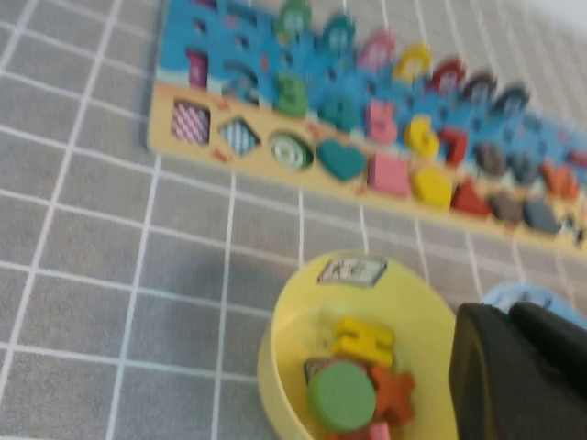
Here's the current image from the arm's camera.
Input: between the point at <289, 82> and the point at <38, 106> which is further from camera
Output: point at <289, 82>
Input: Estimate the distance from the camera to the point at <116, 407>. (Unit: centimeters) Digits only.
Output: 25.0
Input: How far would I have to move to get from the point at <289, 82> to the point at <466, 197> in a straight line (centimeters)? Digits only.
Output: 16.2
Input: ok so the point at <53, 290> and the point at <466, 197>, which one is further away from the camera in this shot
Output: point at <466, 197>
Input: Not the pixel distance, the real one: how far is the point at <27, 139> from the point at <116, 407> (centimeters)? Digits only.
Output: 14.8
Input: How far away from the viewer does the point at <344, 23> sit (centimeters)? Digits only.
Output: 44.6
